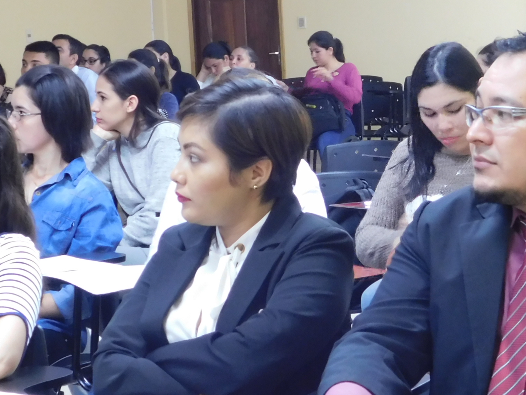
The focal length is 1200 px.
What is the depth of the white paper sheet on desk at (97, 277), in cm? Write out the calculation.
Opposite edges: (39, 264), (139, 277)
Physical size ≈ 23.6 cm
Size in pixels = √((139 − 39)² + (277 − 264)²) = 101 px
Depth = focal length × physical size ÷ size in pixels = 1200 × 23.6 ÷ 101 = 280.4 cm
